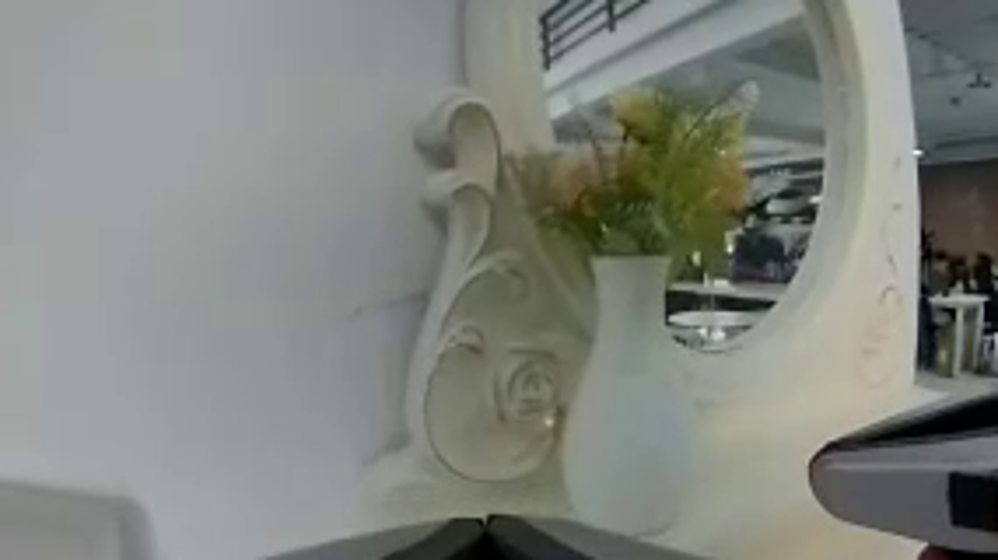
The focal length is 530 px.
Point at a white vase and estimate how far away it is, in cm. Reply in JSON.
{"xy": [625, 446], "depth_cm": 33.2}
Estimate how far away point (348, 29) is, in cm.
41.0
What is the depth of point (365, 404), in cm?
40.8
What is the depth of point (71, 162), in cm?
33.7
